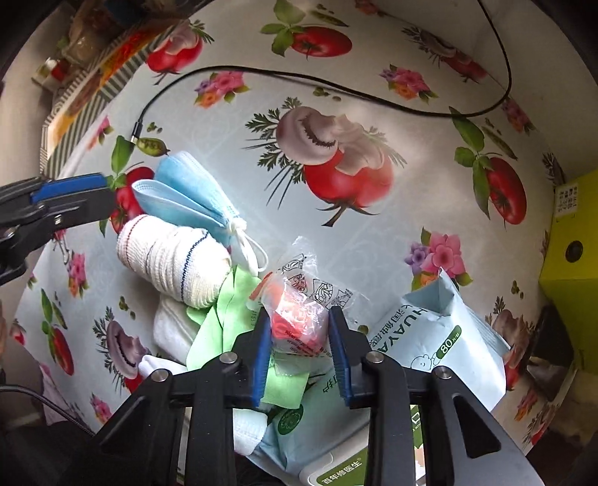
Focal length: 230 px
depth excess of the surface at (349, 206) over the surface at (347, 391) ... 9 centimeters.
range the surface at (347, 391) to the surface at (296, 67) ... 25 centimeters.
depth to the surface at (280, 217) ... 15 centimeters.
